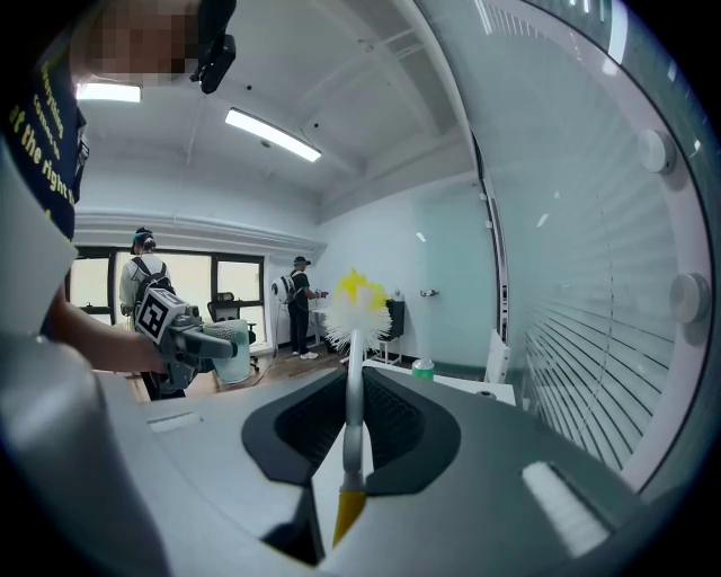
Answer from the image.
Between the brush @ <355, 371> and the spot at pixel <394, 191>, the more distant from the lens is the spot at pixel <394, 191>.
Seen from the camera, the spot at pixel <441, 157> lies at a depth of 2.0 meters.
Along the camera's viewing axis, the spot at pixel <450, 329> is 1.9 meters out.
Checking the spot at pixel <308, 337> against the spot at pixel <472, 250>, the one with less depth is the spot at pixel <472, 250>.
